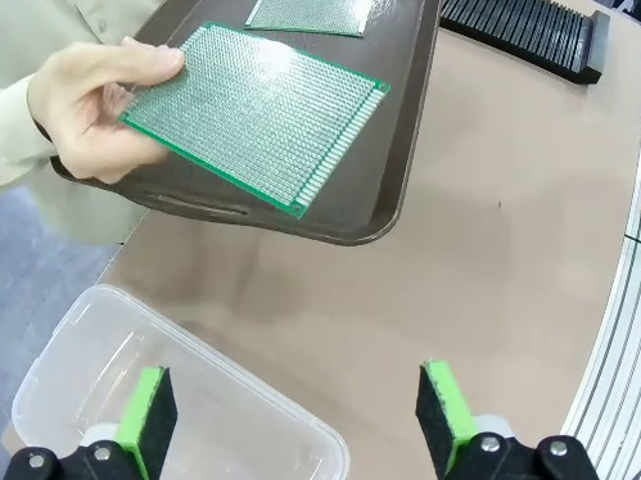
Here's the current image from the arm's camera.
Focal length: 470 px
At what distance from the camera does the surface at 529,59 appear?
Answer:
66.4 cm
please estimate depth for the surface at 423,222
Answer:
56.9 cm
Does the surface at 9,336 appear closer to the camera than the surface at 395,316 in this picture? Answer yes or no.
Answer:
No
